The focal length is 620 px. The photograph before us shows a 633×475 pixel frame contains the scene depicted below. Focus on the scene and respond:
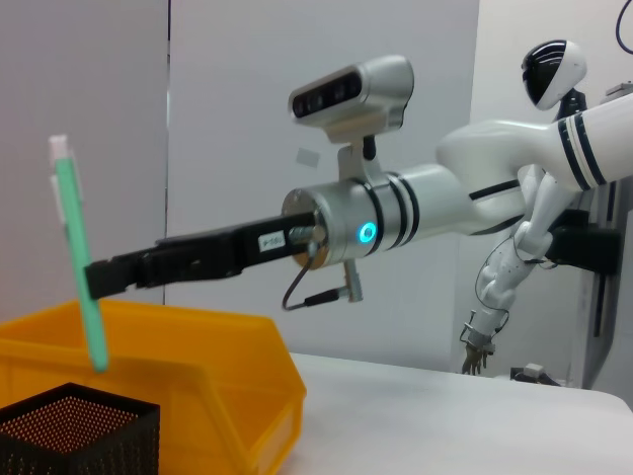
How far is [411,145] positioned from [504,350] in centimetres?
190.8

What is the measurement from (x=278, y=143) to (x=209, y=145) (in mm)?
95

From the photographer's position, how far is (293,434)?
1.628 ft

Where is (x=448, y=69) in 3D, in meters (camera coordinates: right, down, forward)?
(0.163, -0.208, 0.772)

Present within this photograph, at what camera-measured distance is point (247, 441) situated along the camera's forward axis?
515 millimetres

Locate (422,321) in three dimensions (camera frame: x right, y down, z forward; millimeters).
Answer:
(139, 110, 808)

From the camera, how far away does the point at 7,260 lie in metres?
0.623

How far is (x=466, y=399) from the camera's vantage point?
0.682m

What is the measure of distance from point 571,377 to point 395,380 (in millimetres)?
1526

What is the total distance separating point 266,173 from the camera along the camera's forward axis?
0.823 metres

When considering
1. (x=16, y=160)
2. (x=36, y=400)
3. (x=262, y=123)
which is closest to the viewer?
(x=36, y=400)

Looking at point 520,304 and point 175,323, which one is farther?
point 520,304

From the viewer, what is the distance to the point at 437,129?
781mm

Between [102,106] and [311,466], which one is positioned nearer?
[311,466]

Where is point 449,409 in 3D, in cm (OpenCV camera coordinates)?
(13.9, 18.1, 65.3)

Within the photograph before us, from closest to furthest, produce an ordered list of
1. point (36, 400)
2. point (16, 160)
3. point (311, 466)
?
1. point (36, 400)
2. point (311, 466)
3. point (16, 160)

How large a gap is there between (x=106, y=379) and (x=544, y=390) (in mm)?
521

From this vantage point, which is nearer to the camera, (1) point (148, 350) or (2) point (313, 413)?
(1) point (148, 350)

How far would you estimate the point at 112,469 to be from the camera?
321mm

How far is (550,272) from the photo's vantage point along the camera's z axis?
95.71 inches

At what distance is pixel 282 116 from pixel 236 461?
513mm

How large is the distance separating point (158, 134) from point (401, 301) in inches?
15.44

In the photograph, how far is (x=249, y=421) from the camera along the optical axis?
51.6 centimetres
